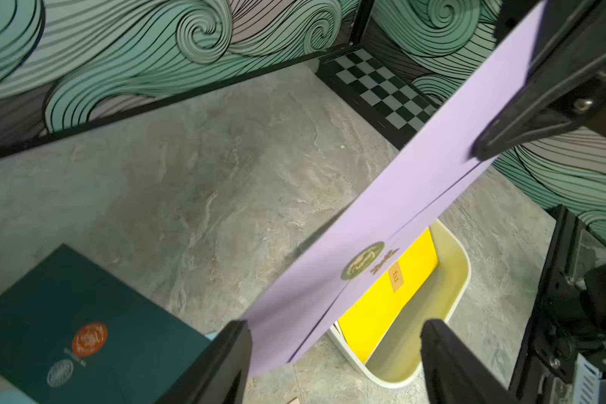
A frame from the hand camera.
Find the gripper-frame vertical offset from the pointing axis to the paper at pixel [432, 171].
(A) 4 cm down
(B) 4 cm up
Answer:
B
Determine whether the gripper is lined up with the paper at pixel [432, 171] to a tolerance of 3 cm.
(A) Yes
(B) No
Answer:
B
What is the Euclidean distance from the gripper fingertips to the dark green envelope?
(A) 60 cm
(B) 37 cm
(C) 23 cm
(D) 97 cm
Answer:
B
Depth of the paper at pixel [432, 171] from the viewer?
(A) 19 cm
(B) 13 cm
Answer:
B
